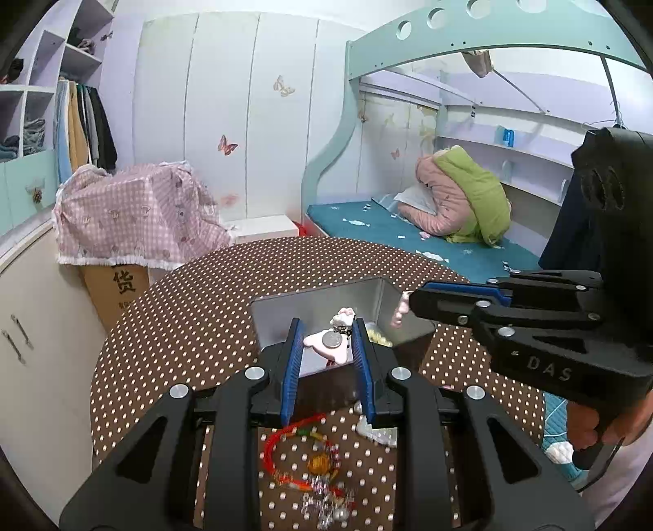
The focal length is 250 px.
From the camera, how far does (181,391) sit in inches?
2.46

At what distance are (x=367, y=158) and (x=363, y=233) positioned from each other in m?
0.707

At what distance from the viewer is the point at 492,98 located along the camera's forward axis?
1.185 meters

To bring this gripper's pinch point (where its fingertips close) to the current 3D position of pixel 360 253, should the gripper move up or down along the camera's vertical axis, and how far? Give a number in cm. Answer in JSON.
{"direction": "up", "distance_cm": 5.3}

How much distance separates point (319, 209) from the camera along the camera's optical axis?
5.264 ft

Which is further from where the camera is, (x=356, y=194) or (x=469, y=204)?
(x=356, y=194)

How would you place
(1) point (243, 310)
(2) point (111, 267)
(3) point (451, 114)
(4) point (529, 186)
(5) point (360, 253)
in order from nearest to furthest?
1. (1) point (243, 310)
2. (5) point (360, 253)
3. (2) point (111, 267)
4. (4) point (529, 186)
5. (3) point (451, 114)

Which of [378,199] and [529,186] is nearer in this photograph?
[529,186]

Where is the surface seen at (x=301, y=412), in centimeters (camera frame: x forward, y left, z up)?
(17.0, 2.0, -11.6)

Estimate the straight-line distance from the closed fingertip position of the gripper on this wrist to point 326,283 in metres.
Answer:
0.243

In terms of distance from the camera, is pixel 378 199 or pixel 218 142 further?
pixel 378 199

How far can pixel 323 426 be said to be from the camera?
175 mm

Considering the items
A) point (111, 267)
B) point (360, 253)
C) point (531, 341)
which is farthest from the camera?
point (111, 267)

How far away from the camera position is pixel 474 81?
1262mm

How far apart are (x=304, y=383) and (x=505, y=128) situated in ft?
6.190

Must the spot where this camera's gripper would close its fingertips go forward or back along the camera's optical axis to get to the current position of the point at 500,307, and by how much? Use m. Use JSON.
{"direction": "back", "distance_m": 0.036}

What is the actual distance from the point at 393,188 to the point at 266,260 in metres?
1.679

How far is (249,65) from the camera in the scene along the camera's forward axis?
1.110 meters

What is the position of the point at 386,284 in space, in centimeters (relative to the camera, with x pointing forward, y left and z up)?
(25.9, -6.3, -2.3)

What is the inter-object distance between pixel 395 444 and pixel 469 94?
2125 millimetres

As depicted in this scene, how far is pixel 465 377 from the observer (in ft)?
0.708

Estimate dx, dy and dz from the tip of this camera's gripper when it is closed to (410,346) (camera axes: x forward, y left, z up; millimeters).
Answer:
(52, -66, -31)

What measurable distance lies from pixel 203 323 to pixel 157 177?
2.601 ft

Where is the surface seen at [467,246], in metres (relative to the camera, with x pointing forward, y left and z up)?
(1.247, -0.786, 0.096)

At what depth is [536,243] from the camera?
117.5 centimetres

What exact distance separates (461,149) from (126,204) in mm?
1716

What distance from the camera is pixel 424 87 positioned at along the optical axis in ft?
4.898
